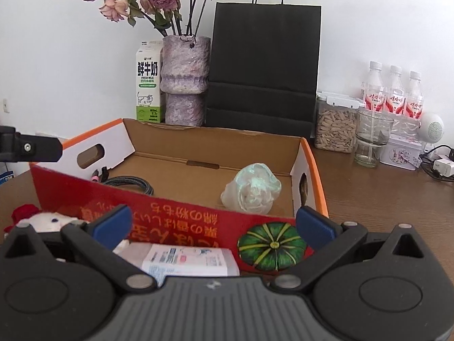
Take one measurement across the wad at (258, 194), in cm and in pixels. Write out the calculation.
Actual size ≈ 5.3 cm
Endpoints: (233, 179), (273, 203)
Apparent size = √((273 − 233)² + (203 − 179)²) = 47 px
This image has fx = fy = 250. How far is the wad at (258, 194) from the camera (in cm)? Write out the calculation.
Depth = focal length × actual size ÷ apparent size = 250 × 5.3 ÷ 47 = 28.2 cm
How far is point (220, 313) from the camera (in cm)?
4.5
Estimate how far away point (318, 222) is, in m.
0.103
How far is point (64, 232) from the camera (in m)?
0.075
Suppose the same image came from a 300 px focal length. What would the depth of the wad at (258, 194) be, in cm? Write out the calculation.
Depth = focal length × actual size ÷ apparent size = 300 × 5.3 ÷ 47 = 33.8 cm
